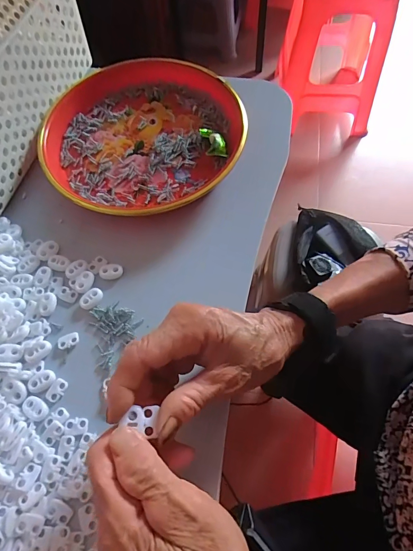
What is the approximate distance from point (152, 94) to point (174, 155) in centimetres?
10.6

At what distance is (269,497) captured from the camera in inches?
34.71

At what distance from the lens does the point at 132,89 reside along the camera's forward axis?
437 millimetres

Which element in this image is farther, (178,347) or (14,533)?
(14,533)

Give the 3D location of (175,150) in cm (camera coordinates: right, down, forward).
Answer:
(-3.4, -13.9, 39.3)

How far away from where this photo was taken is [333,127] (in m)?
1.372

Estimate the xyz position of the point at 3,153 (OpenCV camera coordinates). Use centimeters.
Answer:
(-20.2, -12.1, 35.6)

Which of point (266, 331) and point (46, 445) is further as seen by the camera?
point (46, 445)

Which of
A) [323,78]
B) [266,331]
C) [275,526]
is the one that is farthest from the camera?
[323,78]

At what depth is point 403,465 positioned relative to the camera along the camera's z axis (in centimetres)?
33.3

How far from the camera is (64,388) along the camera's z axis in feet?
0.967

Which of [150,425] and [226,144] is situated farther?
[226,144]

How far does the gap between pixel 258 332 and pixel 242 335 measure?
13 millimetres

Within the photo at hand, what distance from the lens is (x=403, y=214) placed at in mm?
1404

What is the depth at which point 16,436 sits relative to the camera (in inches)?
10.69

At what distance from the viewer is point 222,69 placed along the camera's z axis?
1785 millimetres

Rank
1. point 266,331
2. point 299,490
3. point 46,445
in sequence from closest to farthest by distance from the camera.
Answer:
point 266,331
point 46,445
point 299,490

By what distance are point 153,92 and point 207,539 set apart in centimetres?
44.8

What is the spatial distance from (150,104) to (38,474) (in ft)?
1.316

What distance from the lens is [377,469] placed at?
15.02 inches

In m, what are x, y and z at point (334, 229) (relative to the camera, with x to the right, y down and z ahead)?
(0.281, -0.100, 0.759)

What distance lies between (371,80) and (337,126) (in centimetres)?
18.5

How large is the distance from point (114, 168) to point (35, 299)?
0.534 ft
